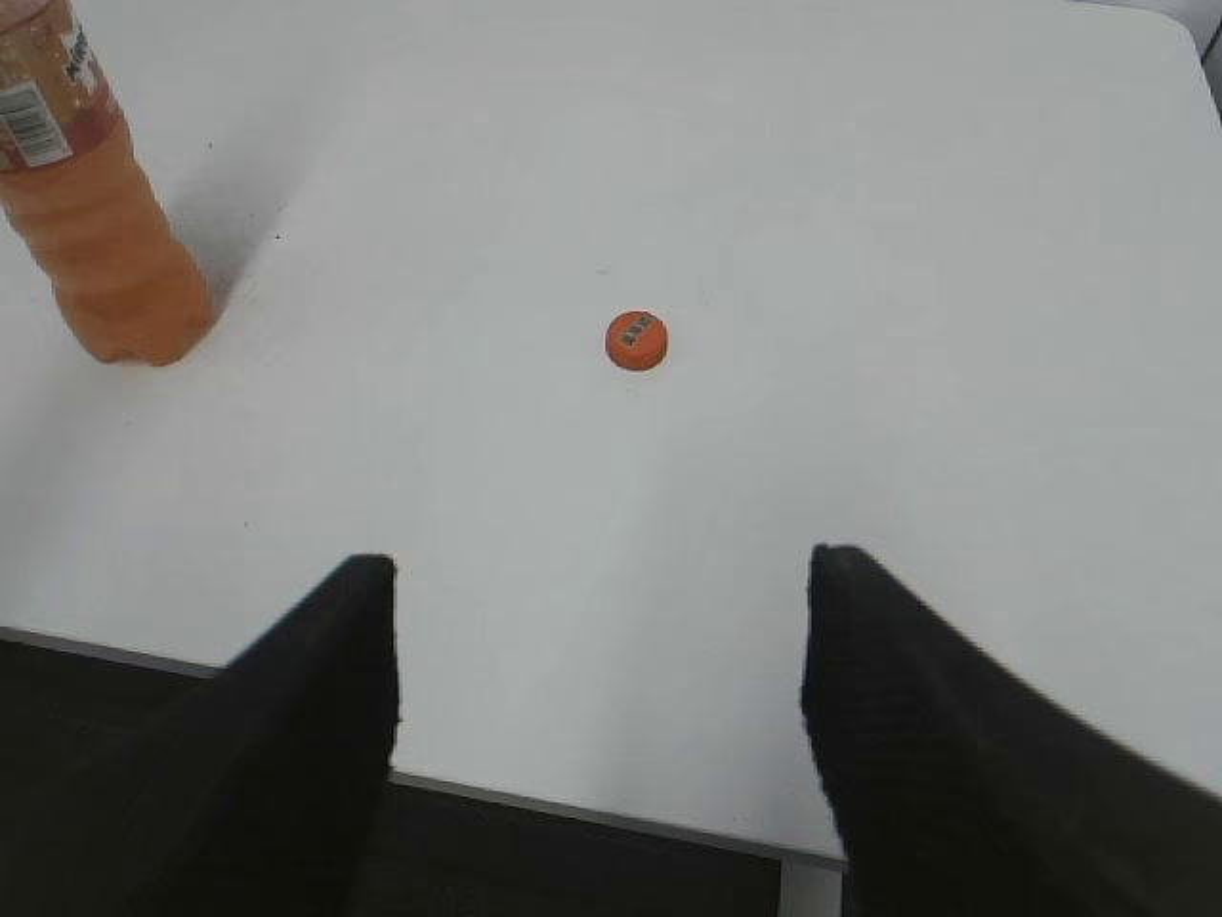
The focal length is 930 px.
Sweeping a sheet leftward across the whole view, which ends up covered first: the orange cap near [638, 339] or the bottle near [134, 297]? the orange cap
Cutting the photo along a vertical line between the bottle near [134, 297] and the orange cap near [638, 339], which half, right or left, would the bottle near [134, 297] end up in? left
